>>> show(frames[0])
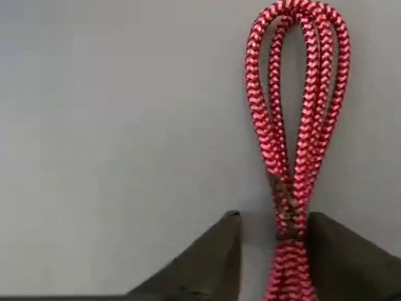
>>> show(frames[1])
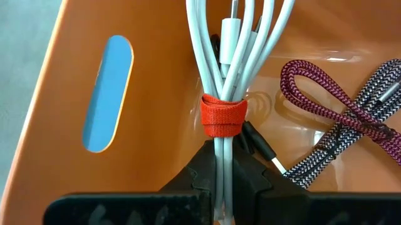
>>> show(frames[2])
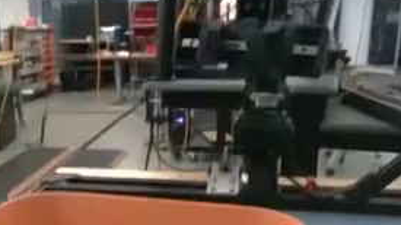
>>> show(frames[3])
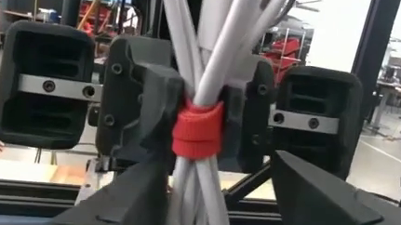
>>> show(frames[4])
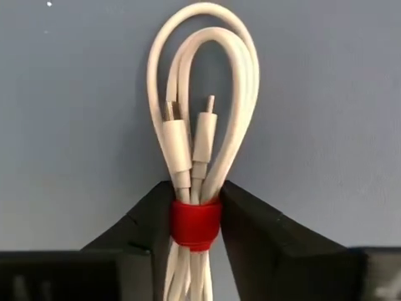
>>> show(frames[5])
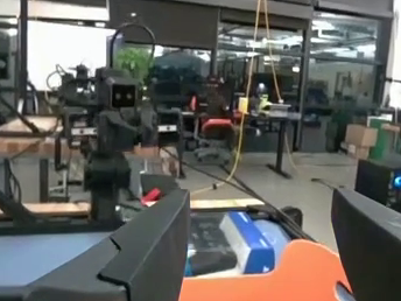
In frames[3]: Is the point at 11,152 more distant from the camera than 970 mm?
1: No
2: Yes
2
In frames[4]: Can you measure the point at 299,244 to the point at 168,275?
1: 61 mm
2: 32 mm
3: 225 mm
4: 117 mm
1
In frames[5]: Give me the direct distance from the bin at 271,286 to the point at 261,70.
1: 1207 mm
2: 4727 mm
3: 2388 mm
2
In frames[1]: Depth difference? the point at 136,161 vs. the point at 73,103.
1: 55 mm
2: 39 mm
2
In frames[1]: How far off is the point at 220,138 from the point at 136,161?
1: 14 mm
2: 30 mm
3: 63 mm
3
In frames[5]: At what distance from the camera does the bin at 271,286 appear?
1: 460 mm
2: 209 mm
1
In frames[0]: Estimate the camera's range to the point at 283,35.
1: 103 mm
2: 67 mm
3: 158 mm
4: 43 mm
1
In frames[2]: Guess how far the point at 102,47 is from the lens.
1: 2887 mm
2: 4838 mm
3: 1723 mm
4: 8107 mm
2
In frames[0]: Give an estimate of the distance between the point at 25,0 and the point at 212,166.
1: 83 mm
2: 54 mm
1
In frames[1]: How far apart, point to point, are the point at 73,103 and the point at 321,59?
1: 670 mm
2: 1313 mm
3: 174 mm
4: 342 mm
3
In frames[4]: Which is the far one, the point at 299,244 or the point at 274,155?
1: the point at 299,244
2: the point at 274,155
2
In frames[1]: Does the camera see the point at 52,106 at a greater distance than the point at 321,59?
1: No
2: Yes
1
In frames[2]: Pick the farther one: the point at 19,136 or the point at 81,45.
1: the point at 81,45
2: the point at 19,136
1
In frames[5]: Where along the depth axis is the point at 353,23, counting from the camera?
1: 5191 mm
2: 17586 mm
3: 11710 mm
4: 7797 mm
1
